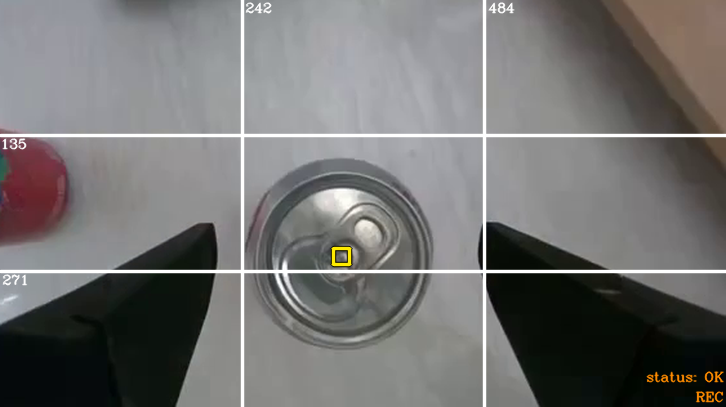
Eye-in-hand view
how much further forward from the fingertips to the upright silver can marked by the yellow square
22 millimetres
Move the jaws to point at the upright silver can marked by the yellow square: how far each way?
1 millimetre left / 16 millimetres down
